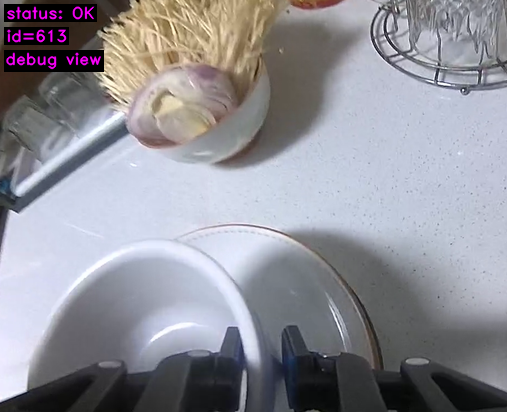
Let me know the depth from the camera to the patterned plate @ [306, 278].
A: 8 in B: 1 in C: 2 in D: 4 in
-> A
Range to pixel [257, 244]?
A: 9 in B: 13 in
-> A
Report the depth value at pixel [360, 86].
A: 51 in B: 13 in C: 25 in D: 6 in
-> B
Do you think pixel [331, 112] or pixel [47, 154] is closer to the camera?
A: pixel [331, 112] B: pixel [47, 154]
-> A
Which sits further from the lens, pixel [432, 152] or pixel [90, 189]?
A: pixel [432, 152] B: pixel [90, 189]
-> B
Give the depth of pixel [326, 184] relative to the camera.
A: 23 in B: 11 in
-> B
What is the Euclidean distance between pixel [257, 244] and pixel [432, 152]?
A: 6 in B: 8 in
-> A
